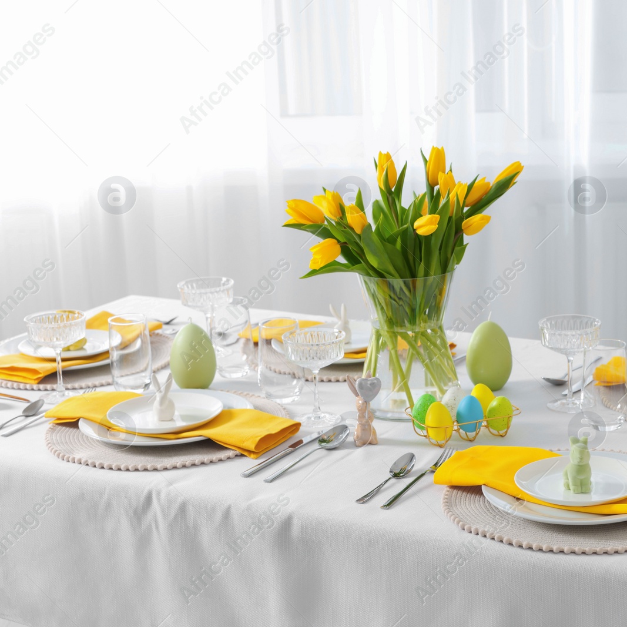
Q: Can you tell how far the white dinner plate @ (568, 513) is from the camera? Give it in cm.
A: 172.6 centimetres
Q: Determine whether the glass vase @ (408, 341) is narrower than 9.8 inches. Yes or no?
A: yes
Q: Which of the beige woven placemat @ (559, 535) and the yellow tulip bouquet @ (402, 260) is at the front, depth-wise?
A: the beige woven placemat
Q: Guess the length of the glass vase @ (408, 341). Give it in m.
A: 0.221 metres
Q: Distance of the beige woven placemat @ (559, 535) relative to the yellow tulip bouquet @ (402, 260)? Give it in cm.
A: 55.9 centimetres
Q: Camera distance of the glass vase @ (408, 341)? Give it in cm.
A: 209.9 centimetres
